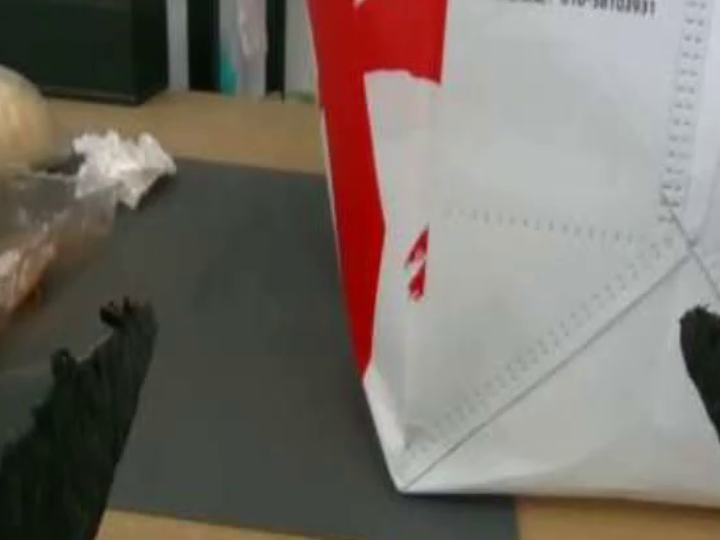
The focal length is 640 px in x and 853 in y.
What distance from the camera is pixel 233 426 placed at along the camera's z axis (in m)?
0.309

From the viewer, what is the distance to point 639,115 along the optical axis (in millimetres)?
224

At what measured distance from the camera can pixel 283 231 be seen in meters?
0.507

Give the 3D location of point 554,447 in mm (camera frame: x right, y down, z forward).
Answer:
(79, 54, 259)

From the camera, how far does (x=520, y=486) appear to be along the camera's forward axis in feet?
0.872

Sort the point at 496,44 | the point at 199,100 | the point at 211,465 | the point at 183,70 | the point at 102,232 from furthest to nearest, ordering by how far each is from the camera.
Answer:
the point at 183,70
the point at 199,100
the point at 102,232
the point at 211,465
the point at 496,44

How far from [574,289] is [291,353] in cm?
17.2

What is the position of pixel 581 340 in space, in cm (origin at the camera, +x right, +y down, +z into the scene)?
(8.5, 2.1, 24.7)

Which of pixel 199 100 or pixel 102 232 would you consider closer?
pixel 102 232

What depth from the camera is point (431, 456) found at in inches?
10.56

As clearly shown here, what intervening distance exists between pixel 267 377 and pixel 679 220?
207 mm

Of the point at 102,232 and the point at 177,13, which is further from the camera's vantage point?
the point at 177,13

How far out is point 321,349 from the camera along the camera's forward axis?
369 mm

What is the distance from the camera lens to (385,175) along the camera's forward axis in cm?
26.2

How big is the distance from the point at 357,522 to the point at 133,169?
1.192 feet

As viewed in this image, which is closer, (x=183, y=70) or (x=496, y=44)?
(x=496, y=44)

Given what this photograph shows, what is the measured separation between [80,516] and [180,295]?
321mm

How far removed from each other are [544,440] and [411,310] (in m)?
0.067

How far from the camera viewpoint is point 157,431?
0.996 ft

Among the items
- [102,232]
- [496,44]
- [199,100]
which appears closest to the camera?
[496,44]

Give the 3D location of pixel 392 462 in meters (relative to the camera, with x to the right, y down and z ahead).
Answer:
(0.014, 0.063, 0.275)

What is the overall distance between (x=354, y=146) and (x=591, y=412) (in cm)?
12.6

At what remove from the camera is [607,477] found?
0.260 m
